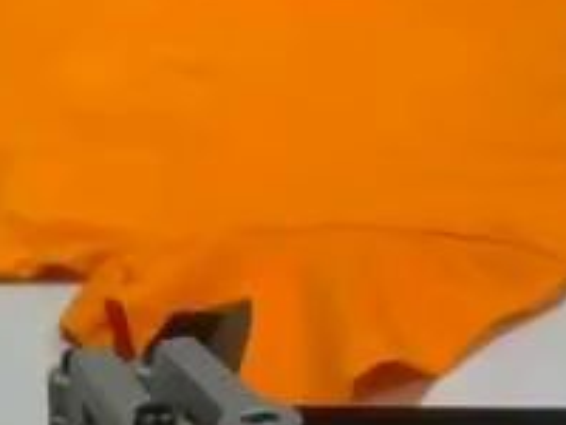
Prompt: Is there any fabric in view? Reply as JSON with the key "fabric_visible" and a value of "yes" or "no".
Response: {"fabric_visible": "yes"}

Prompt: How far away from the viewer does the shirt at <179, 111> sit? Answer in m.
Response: around 0.516 m

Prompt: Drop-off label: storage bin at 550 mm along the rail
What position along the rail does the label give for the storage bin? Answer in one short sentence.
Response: The label puts the storage bin at 550 mm along the rail.

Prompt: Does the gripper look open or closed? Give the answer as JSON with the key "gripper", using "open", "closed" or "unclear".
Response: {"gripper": "unclear"}

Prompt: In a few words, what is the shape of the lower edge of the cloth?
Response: Uneven and wavy

